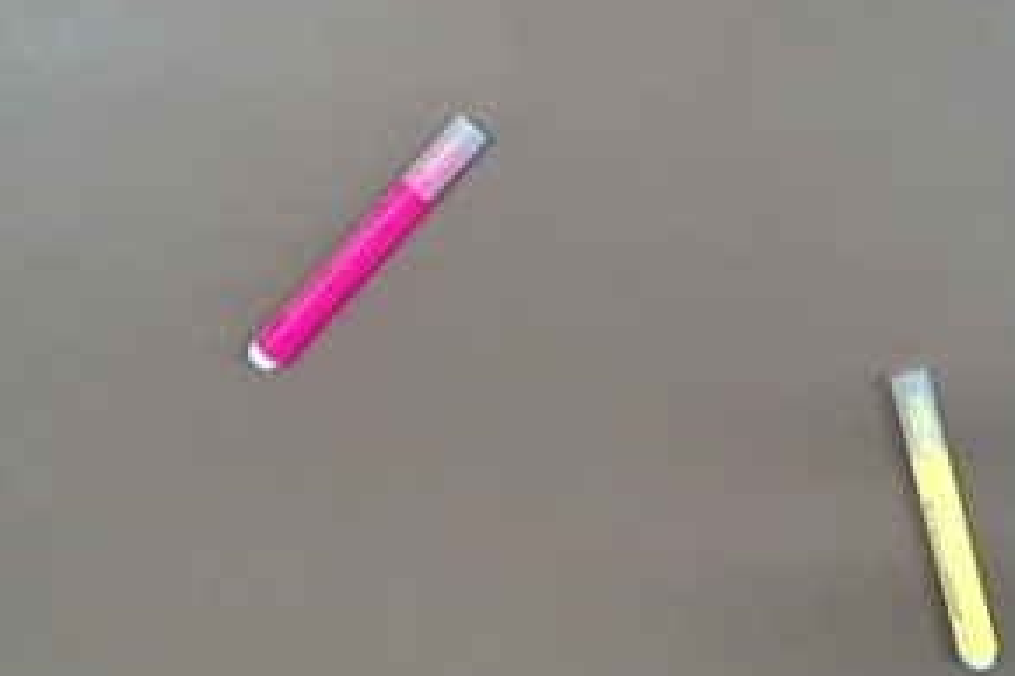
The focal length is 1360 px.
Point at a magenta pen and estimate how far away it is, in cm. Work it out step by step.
Position in the image: (397, 211)
Opposite edges: (256, 365), (475, 124)
Span in the image = √((475 − 256)² + (365 − 124)²) = 326 px
Real span ≈ 13.4 cm
Distance = focal length × real span ÷ span in the image = 1360 × 13.4 ÷ 326 = 55.9 cm
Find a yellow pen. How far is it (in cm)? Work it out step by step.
Position in the image: (915, 394)
Opposite edges: (909, 373), (982, 665)
Span in the image = √((982 − 909)² + (665 − 373)²) = 301 px
Real span ≈ 13.1 cm
Distance = focal length × real span ÷ span in the image = 1360 × 13.1 ÷ 301 = 59.2 cm
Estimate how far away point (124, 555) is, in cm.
58.4
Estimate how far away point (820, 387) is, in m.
0.568
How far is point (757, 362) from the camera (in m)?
0.567
